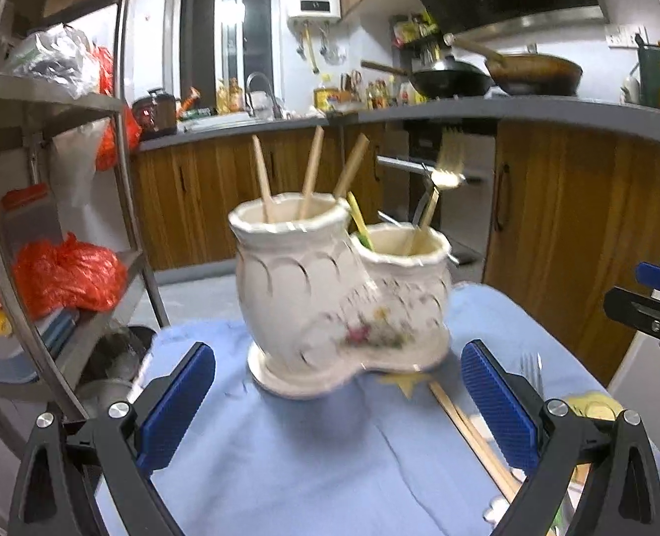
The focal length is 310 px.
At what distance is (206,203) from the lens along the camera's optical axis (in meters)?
1.43

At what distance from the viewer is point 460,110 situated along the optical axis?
1.933 ft

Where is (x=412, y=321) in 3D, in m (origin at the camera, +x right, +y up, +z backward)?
(0.061, -0.040, -0.219)

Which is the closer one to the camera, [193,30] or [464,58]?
[464,58]

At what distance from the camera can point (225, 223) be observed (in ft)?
4.91

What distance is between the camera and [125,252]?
2.421 feet

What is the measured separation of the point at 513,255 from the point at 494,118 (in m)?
0.29

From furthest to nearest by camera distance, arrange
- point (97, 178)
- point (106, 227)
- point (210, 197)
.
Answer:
point (210, 197) → point (106, 227) → point (97, 178)

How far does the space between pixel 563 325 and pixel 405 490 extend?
1.611ft

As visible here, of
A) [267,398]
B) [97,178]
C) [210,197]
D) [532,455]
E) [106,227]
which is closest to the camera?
[532,455]

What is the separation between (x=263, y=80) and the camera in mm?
1689

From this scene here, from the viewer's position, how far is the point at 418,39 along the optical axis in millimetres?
1273

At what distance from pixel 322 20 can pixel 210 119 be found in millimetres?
1017

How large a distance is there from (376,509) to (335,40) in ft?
7.51

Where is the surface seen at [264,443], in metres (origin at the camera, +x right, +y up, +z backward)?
(-0.049, -0.130, -0.196)

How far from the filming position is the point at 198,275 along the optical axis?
156.2cm

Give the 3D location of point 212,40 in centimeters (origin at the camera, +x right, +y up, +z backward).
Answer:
(-83.4, 159.1, -159.2)

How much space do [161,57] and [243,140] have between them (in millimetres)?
934

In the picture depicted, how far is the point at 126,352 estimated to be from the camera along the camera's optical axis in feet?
2.58

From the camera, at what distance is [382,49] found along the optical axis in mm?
1581

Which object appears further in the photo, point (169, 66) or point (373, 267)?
point (169, 66)

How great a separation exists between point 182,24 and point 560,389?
2.56 meters

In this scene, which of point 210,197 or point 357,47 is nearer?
point 210,197
